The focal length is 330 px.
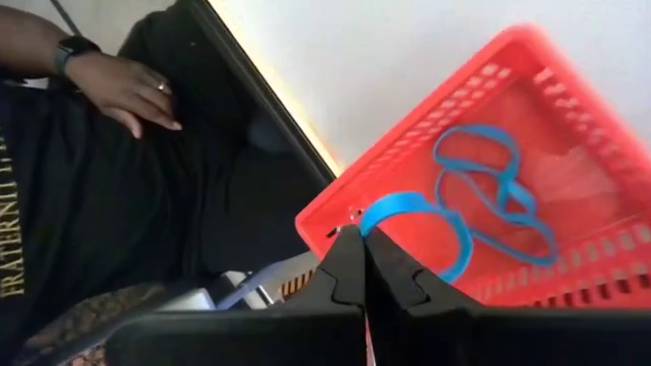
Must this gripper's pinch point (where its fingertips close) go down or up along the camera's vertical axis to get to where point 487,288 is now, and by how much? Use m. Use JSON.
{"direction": "down", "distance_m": 0.044}

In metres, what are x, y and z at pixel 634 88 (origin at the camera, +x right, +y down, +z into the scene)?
(0.128, -0.040, 0.137)

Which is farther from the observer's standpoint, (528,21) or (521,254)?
(521,254)

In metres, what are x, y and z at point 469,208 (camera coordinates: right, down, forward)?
(0.082, 0.014, 0.192)

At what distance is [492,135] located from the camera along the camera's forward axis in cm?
17.1

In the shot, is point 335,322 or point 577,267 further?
point 577,267

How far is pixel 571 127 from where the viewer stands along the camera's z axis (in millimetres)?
152

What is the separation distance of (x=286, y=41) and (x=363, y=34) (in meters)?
0.06

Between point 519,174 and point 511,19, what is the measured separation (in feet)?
0.25

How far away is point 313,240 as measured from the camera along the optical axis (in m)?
0.19

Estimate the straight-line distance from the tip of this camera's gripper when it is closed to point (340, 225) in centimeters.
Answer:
9.2

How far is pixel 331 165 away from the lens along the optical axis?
0.792 feet

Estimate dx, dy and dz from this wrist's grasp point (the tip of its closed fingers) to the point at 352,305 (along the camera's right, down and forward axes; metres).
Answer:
(-0.006, 0.003, -0.050)

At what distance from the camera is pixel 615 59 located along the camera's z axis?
137mm

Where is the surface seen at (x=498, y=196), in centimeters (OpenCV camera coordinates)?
(9.3, 0.7, 18.0)

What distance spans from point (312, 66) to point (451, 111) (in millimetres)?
104

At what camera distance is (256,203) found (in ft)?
1.76

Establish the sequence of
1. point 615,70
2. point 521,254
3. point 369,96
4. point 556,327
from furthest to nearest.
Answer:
1. point 369,96
2. point 521,254
3. point 615,70
4. point 556,327

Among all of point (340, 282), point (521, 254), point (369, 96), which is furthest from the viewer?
point (369, 96)

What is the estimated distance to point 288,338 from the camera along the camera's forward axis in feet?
0.11

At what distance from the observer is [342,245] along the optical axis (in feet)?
0.28

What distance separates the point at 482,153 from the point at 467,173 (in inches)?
0.58

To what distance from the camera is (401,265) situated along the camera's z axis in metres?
0.07

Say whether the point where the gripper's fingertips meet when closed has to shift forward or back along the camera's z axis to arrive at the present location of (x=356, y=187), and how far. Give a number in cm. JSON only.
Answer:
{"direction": "forward", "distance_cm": 8.7}

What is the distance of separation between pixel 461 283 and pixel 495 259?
2.9 cm

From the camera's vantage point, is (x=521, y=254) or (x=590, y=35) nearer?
(x=590, y=35)

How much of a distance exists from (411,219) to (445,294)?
15.2 cm
